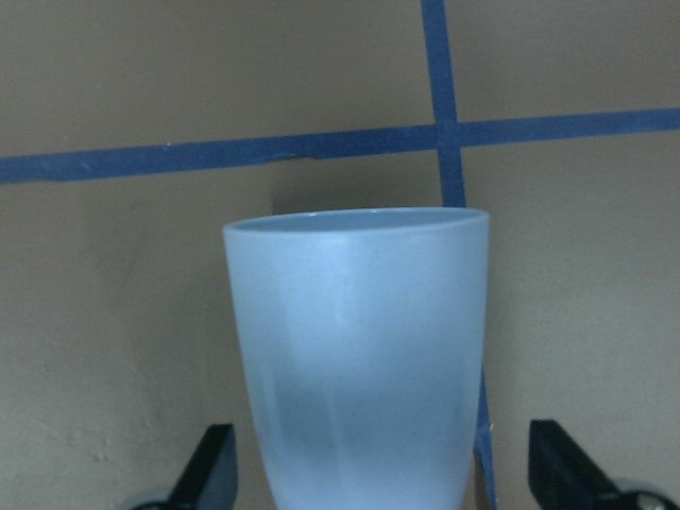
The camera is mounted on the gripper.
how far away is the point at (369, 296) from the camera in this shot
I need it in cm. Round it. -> 12 cm
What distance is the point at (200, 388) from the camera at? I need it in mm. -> 183 mm
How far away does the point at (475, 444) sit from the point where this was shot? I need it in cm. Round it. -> 20 cm
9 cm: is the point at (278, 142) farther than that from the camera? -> yes
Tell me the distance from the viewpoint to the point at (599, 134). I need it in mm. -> 218 mm
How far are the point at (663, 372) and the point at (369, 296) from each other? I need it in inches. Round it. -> 7 in
